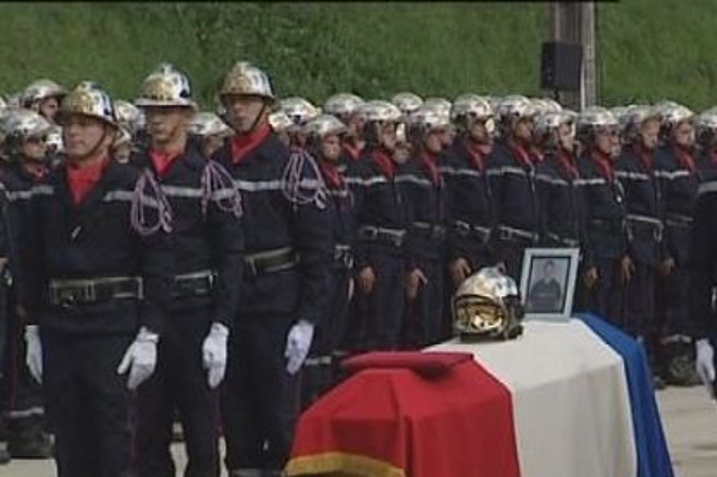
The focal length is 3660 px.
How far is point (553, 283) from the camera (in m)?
16.688
